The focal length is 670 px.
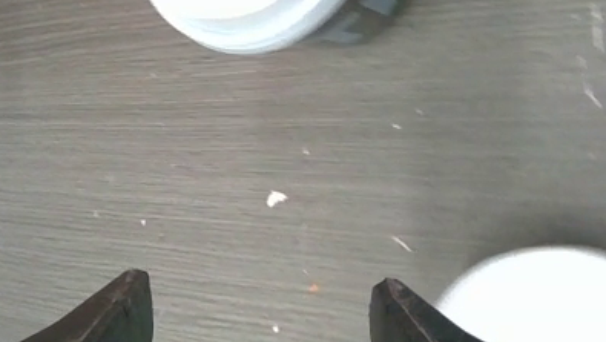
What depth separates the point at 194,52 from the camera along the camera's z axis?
341 mm

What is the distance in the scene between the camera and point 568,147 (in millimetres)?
261

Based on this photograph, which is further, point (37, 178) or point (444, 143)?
point (37, 178)

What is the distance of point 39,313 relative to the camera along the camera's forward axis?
0.39 m

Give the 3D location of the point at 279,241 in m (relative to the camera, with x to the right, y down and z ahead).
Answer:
(-0.011, 0.034, 0.317)

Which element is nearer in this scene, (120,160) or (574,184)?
(574,184)

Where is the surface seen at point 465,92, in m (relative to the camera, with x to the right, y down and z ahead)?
(0.067, -0.032, 0.279)

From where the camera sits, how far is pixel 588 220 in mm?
257

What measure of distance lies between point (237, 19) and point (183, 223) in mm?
160

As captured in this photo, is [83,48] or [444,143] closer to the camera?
[444,143]

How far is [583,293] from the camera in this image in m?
0.21

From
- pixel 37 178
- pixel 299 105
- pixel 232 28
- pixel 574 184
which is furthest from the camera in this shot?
pixel 37 178

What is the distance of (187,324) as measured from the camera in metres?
0.34

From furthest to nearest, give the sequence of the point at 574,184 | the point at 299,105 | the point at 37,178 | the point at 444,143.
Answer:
the point at 37,178 > the point at 299,105 > the point at 444,143 > the point at 574,184

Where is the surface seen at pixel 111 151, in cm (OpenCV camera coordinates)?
(-10.7, -1.1, 36.5)

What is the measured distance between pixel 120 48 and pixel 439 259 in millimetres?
205

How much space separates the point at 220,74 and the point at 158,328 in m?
0.14

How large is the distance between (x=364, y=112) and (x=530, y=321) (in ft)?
0.39

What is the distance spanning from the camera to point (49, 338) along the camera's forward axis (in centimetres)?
10.2

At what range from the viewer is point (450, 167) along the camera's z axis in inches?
11.08

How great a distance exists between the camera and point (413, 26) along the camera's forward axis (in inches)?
11.37

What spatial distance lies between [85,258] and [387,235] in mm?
183
